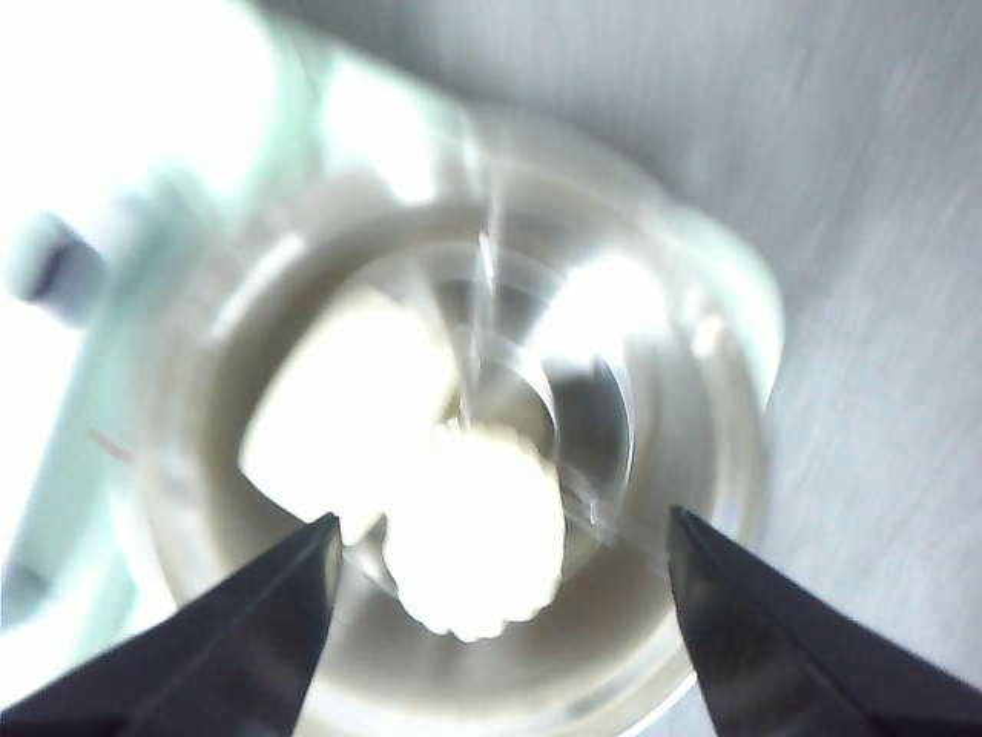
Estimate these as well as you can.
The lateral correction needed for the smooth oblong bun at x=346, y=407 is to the left.
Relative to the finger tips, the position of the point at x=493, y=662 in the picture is lower.
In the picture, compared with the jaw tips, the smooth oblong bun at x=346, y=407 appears higher.
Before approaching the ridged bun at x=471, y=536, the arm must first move 9 mm to the left and 40 mm down.
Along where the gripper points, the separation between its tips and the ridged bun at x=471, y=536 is 56 mm.
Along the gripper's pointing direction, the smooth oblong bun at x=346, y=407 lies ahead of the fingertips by 59 mm.
